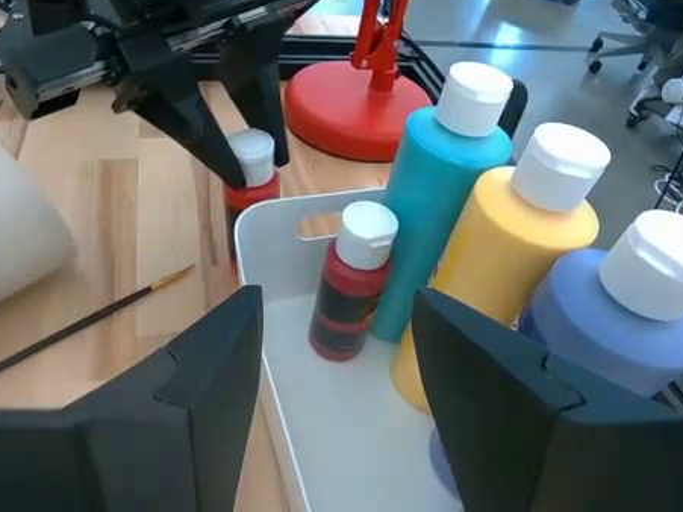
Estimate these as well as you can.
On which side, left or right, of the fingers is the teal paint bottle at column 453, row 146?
right
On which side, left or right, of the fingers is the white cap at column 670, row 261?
right
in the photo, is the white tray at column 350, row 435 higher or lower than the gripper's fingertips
lower
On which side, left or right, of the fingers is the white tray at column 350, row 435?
right
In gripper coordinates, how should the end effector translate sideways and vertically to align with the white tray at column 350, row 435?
right 16 mm; down 132 mm
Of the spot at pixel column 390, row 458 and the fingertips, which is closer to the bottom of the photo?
the spot at pixel column 390, row 458
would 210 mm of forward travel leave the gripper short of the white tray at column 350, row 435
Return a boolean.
false
